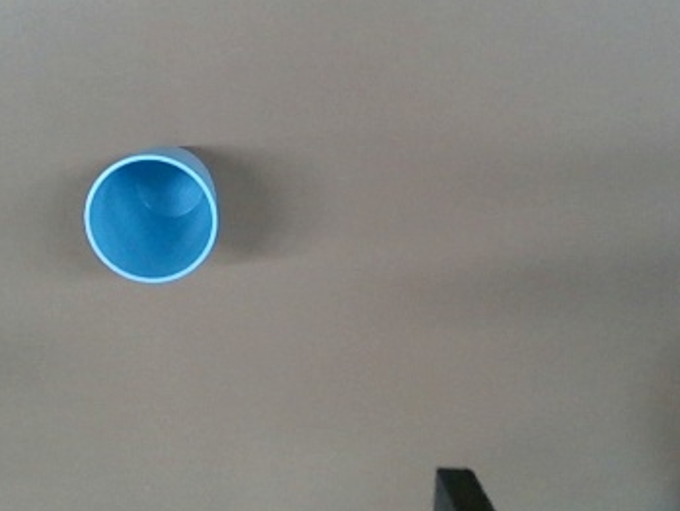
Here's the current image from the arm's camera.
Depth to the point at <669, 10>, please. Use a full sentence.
The camera is separated from the point at <669, 10> by 0.526 m.
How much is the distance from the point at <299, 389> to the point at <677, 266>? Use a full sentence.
The actual distance between the point at <299, 389> and the point at <677, 266> is close to 0.298 m.
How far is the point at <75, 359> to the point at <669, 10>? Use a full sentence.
The distance of the point at <75, 359> from the point at <669, 10> is about 0.500 m.
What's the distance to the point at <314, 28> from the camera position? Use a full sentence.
The scene depth at the point at <314, 28> is 0.513 m.
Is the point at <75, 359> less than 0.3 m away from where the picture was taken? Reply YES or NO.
NO
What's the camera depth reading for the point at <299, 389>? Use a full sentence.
The point at <299, 389> lies at roughly 0.594 m from the camera.
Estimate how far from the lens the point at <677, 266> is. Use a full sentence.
The distance between the lens and the point at <677, 266> is 0.583 m.
